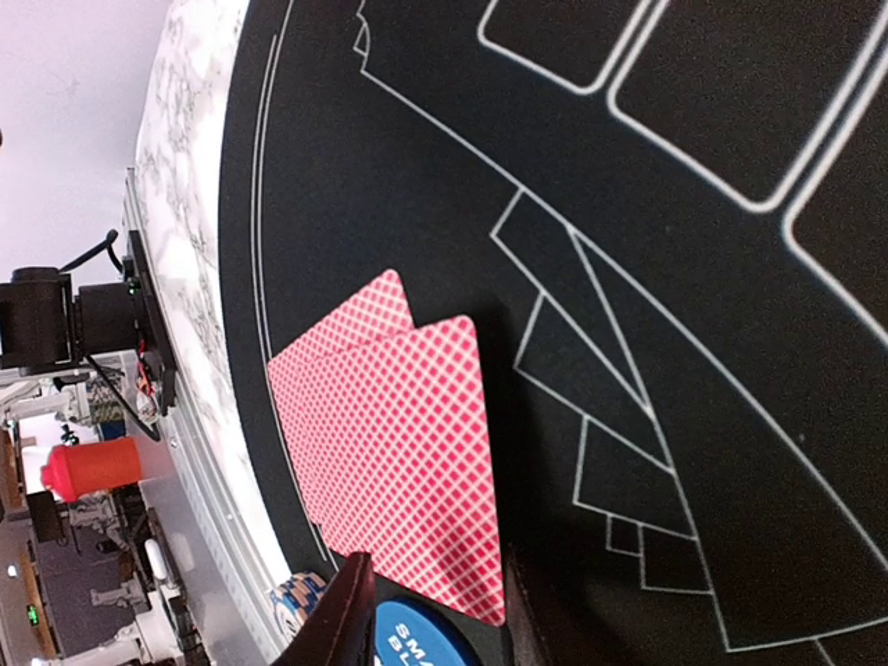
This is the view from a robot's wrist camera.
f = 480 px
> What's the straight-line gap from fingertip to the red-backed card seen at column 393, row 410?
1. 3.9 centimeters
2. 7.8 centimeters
1. 3.9 centimeters
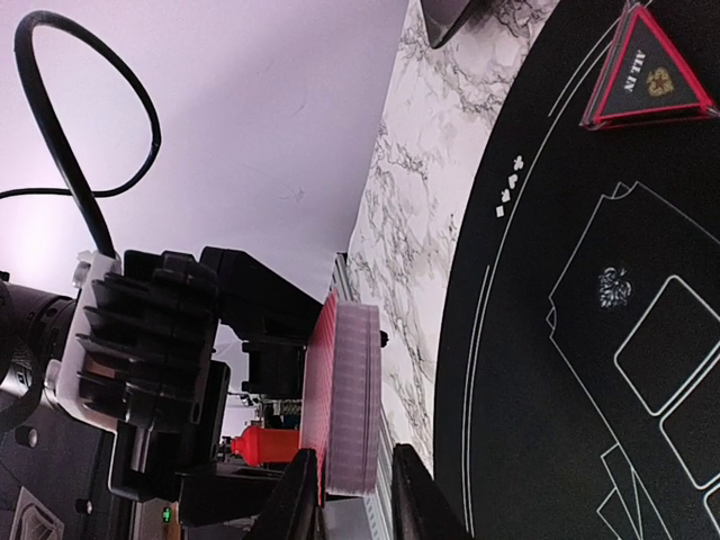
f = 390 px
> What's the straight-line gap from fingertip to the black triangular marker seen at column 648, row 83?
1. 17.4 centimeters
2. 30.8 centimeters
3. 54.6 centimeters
1. 17.4 centimeters
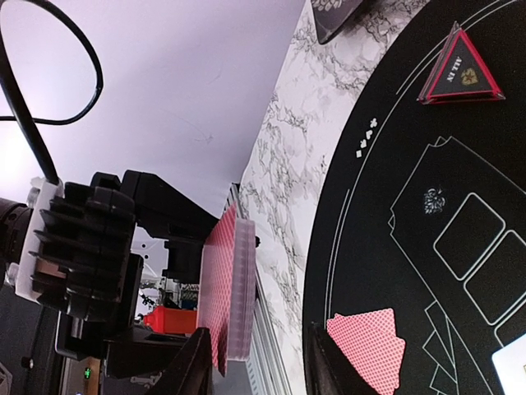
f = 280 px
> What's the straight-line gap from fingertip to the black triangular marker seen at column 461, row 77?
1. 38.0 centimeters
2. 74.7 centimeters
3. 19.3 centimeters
3. 19.3 centimeters
